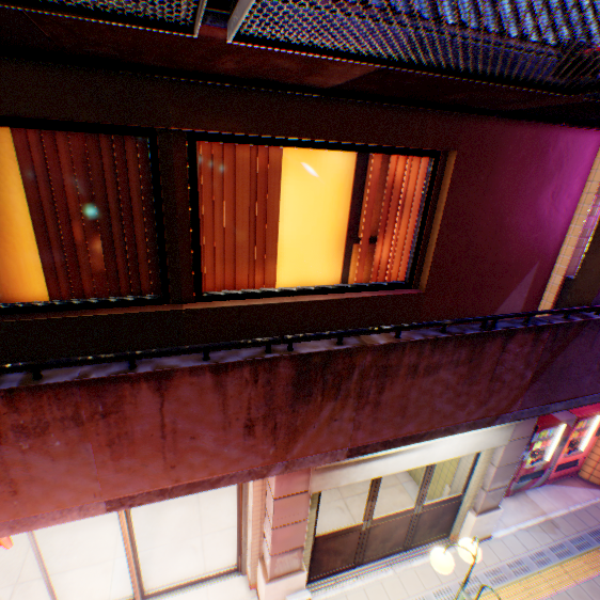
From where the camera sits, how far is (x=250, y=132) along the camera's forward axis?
3048 mm

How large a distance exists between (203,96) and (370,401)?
292 cm

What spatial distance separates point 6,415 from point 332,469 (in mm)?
3709

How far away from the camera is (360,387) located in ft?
9.31

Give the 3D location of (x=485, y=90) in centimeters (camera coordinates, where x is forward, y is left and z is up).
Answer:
(277, -144, 163)

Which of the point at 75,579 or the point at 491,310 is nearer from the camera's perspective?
the point at 491,310

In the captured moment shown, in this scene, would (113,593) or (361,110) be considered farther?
(113,593)

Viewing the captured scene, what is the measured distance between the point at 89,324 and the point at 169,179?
5.12 ft

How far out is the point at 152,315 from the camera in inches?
132

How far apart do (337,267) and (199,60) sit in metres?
2.85

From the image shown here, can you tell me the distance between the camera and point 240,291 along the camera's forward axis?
148 inches

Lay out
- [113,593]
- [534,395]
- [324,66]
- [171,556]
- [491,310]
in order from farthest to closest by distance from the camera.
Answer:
[171,556] → [113,593] → [491,310] → [534,395] → [324,66]

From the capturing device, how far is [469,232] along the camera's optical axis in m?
4.34

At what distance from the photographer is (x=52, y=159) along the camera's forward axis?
2885 millimetres

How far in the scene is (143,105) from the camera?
2.70 metres

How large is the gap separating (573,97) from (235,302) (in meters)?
3.42

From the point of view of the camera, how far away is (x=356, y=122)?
3341 millimetres

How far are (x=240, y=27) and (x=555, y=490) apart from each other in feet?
35.0

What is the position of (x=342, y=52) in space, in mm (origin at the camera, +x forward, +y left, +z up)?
(1869, -221, 1322)

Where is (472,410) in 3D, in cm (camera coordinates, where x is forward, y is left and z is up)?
(350, -172, -111)

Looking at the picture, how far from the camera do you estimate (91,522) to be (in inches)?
251

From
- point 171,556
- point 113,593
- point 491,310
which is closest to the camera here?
point 491,310

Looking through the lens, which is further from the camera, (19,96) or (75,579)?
(75,579)
